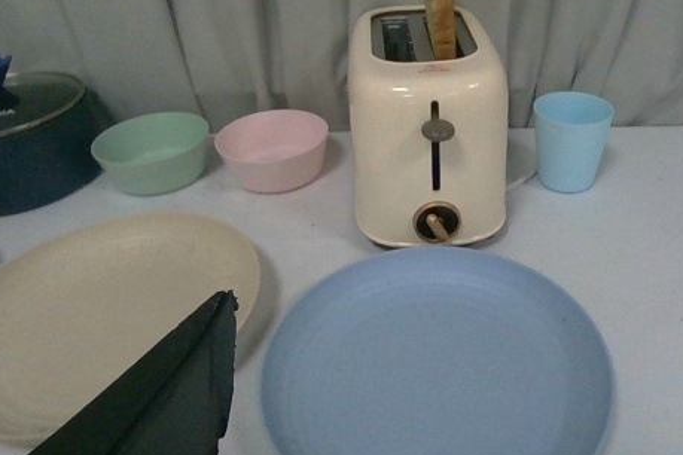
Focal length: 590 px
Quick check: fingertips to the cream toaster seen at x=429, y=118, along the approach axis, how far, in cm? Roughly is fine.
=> ~33 centimetres.
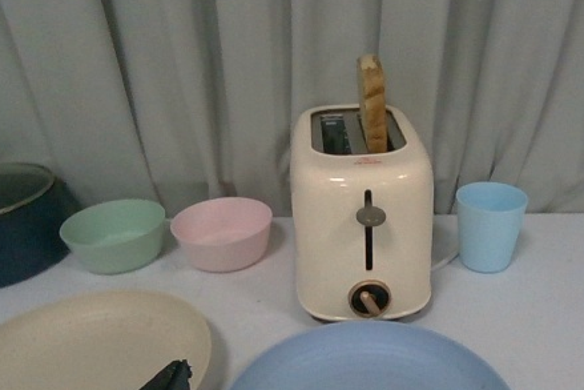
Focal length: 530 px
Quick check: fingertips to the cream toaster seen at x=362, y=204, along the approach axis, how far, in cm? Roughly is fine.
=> ~33 centimetres.
